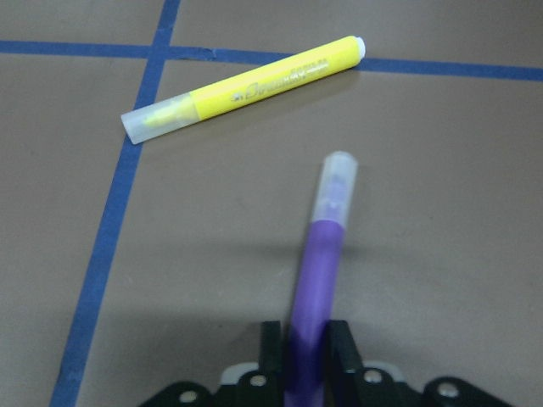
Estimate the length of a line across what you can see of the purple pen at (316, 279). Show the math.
Real size ~ 1.5 cm
Endpoints: (299, 277), (334, 282)
Apparent size = sqrt((334 - 299)**2 + (282 - 277)**2) = 35 px
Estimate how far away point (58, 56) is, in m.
0.225
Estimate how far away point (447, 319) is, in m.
0.163
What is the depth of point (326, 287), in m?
0.159
